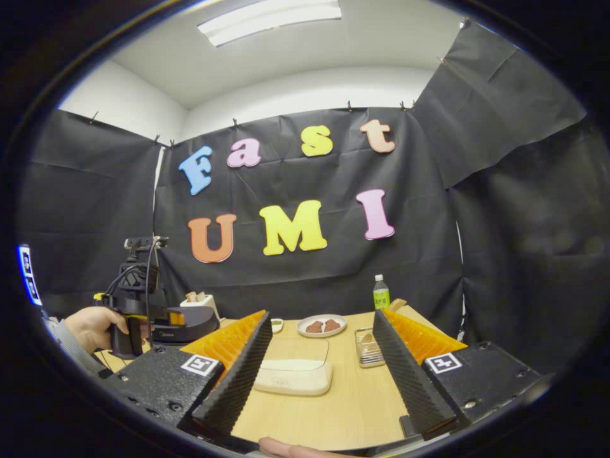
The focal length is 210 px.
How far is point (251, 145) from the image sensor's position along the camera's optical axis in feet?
3.996

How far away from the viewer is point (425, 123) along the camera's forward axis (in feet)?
3.350

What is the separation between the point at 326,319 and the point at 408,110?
167.0 centimetres

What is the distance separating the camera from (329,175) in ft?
3.850

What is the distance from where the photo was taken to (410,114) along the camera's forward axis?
1.144 m

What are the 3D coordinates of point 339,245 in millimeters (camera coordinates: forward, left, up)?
(1086, -186, -99)

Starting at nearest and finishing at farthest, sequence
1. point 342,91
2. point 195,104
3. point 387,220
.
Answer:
point 387,220 → point 342,91 → point 195,104

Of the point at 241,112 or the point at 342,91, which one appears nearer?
the point at 342,91

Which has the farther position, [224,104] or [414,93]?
[224,104]

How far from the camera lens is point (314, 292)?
3.457 feet

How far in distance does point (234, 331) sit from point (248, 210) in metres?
1.092

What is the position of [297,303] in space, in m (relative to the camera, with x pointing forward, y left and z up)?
(1.052, 0.045, -0.459)

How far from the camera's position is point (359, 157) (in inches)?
45.22

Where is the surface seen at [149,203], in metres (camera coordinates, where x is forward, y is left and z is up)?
(1.041, 1.024, 0.195)

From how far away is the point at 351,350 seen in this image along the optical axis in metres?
0.508

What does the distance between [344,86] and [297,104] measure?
1.676 ft

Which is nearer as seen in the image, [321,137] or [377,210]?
[377,210]

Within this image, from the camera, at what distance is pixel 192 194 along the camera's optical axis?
1157mm

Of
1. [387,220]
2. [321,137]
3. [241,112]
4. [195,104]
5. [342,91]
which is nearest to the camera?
[387,220]

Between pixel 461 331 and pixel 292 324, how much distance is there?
3.384 feet

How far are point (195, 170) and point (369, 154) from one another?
3.791 ft

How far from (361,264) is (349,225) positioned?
24.9 centimetres

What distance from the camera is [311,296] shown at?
1052mm
